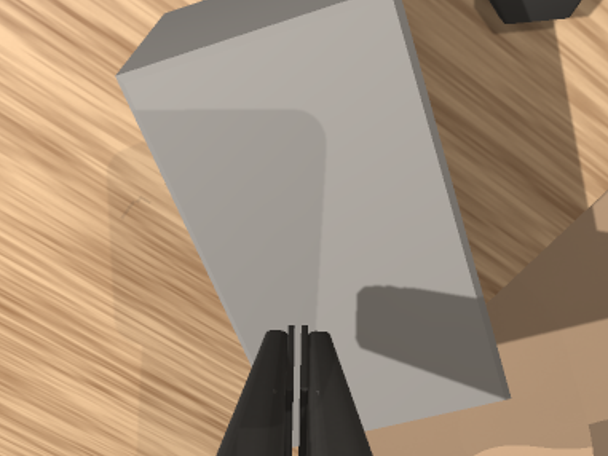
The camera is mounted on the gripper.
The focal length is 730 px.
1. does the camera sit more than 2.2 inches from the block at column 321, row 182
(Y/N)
Y
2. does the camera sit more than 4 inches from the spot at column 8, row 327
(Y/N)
Y
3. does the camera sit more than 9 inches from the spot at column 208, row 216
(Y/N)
N
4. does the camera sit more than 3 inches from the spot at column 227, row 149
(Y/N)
Y
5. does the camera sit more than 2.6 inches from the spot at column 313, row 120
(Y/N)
Y
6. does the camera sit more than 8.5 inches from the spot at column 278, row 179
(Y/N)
N
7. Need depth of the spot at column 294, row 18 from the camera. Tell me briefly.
The spot at column 294, row 18 sits about 4.1 inches away.
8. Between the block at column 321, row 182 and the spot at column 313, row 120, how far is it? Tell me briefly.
Roughly 0.4 inches in a straight line.
